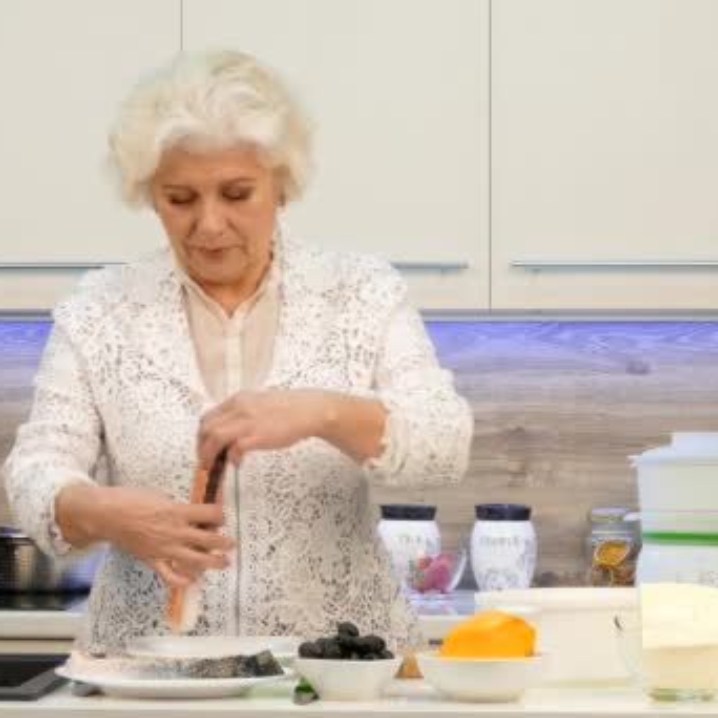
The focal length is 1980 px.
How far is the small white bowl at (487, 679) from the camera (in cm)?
196.6
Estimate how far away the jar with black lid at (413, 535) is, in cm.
365.0
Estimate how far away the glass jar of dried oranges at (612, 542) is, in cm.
377.0
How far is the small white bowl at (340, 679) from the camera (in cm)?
198.4
